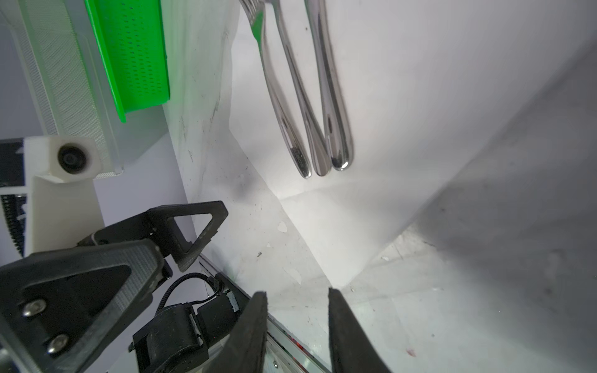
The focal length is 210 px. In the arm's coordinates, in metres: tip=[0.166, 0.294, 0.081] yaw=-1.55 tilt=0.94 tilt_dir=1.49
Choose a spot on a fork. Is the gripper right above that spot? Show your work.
Fork: pixel (320, 162)
Spot straight below the gripper: (371, 245)
Error right in the image: about -0.044 m
Error up in the image: about 0.039 m
Image right, in the arm's axes = (cos(yaw), sin(yaw)) = (cos(-1.55), sin(-1.55)) = (0.021, -1.000)
Image up, in the arm's axes = (-sin(yaw), cos(yaw)) = (1.000, 0.021)
Move = error right * image right + error up * image up = -0.044 * (0.021, -1.000) + 0.039 * (1.000, 0.021) = (0.038, 0.045) m
Target = tip + move = (0.166, 0.294) + (0.038, 0.045) = (0.204, 0.339) m
Length of the move = sqrt(0.038^2 + 0.045^2) = 0.059 m
Lined up (within 0.02 m)? 0.059 >= 0.02, so no
